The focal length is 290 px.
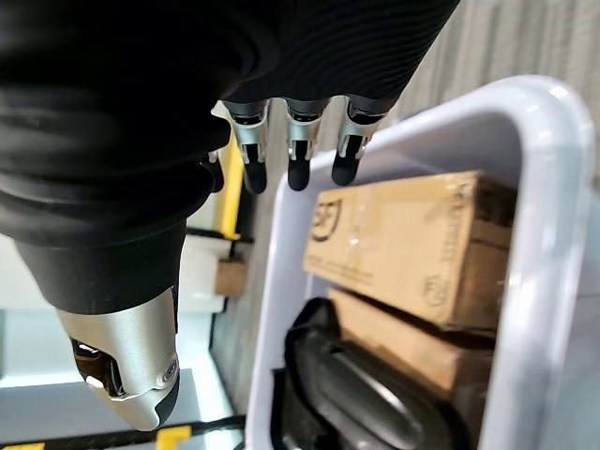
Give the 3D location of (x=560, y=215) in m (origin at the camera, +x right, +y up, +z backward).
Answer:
(0.127, 0.011, -0.136)

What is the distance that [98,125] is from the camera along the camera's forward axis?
0.149 feet

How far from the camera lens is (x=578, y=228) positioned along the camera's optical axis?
0.435 ft

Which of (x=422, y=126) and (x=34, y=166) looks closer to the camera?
(x=34, y=166)

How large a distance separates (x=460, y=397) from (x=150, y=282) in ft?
0.993

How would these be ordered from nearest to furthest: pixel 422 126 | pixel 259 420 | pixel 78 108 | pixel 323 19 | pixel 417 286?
pixel 78 108 → pixel 323 19 → pixel 422 126 → pixel 417 286 → pixel 259 420

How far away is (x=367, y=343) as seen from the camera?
37.2 cm

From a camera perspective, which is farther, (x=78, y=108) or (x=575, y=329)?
(x=575, y=329)

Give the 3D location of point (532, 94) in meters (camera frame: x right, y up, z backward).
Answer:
(0.127, 0.075, -0.151)

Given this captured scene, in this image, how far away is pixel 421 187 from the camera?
0.991ft

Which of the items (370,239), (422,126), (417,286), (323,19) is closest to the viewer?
(323,19)

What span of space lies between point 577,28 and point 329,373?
0.702 meters

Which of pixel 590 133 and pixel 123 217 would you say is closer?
pixel 123 217

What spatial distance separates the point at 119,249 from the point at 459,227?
0.276m

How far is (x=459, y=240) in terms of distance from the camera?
26.1 cm

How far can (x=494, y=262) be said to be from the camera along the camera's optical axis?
0.872 feet

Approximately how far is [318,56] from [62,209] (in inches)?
2.67

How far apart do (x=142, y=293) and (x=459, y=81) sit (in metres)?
0.829

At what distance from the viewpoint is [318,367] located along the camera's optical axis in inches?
16.37

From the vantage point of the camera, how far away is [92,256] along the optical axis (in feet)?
0.194

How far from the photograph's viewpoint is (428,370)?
289 millimetres

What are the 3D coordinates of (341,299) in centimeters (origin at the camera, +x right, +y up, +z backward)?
(8.2, -8.8, -43.1)

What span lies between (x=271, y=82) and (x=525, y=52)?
73.4 centimetres
